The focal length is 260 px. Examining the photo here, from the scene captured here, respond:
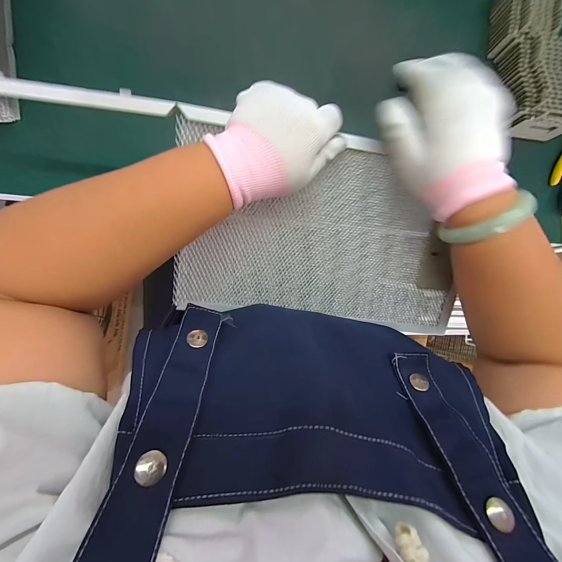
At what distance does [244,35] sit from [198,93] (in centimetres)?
13.2

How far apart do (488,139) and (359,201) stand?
12.6cm

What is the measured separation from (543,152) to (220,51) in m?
0.59

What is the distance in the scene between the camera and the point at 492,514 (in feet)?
0.47

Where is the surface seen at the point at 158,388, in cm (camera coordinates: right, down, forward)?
(-7.1, 6.2, 15.2)

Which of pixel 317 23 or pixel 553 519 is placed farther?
pixel 317 23

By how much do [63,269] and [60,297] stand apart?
0.02m

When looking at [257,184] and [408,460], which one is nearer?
[408,460]

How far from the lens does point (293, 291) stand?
13.66 inches

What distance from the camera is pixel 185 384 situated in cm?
16.0

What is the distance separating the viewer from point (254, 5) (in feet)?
1.51

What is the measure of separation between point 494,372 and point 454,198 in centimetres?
18.1

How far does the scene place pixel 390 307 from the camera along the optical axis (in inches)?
13.02

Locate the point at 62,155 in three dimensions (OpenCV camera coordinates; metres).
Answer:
(-0.323, -0.186, 0.389)

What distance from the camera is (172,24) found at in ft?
1.44

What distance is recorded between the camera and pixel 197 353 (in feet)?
0.59

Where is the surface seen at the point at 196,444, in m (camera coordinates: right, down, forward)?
(-0.046, 0.089, 0.142)

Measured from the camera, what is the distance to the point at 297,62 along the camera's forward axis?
20.01 inches

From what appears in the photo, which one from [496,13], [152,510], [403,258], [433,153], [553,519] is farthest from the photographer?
[496,13]

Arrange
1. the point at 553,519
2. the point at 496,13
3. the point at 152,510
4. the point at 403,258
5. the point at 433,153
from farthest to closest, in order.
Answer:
the point at 496,13, the point at 403,258, the point at 433,153, the point at 553,519, the point at 152,510

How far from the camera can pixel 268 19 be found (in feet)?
1.55

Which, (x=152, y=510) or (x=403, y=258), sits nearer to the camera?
(x=152, y=510)

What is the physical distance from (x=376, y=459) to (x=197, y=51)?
0.63 m
